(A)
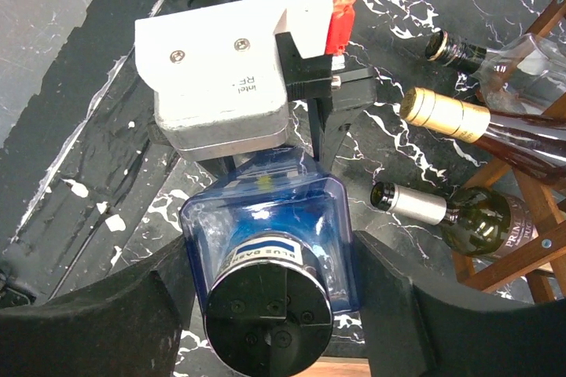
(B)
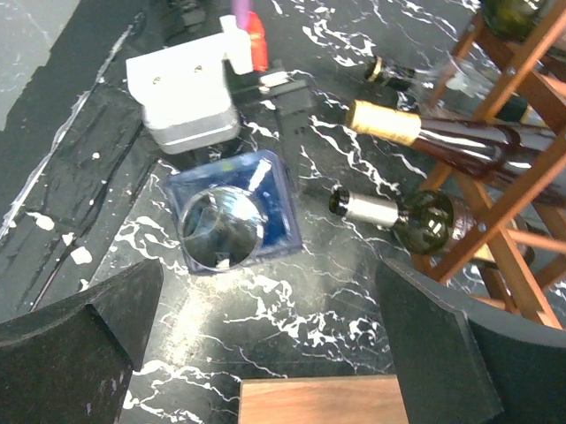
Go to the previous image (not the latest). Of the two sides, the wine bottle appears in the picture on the right.
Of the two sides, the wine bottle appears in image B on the right.
